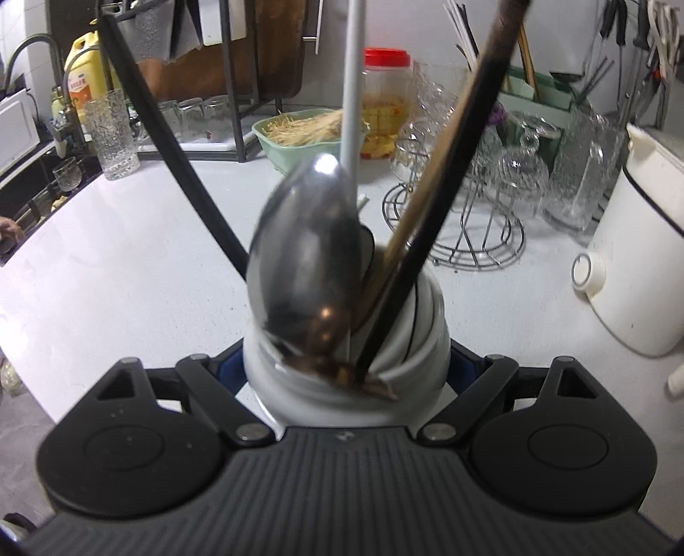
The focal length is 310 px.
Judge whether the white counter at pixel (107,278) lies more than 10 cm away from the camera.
Yes
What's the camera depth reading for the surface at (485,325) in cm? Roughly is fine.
24
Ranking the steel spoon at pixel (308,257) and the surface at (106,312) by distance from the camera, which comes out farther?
surface at (106,312)
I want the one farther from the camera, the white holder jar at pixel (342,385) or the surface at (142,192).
surface at (142,192)
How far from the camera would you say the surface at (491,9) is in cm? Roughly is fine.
32
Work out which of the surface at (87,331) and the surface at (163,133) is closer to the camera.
surface at (163,133)
